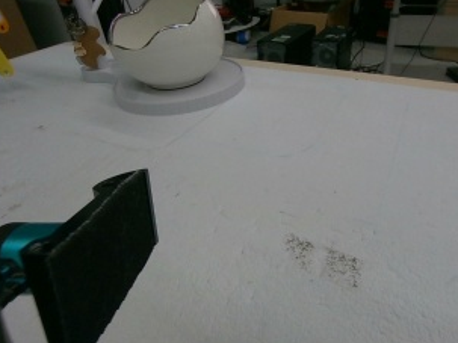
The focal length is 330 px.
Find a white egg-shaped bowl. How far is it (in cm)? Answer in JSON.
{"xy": [165, 37], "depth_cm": 33.7}
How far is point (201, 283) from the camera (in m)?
0.19
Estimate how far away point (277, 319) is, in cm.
17.3
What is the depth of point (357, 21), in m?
2.54
